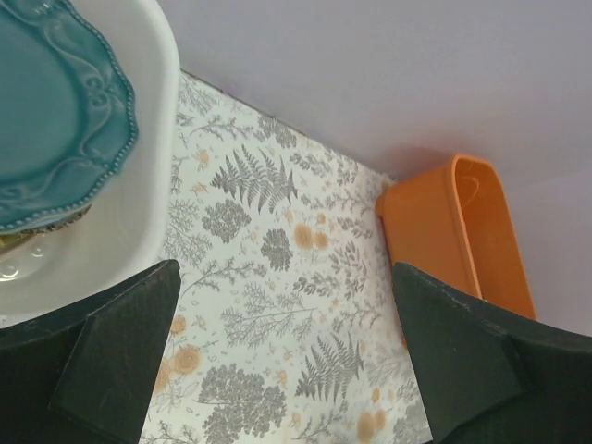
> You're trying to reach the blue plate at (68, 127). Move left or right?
Left
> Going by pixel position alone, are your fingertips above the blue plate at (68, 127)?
No
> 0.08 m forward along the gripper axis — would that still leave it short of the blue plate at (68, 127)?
Yes
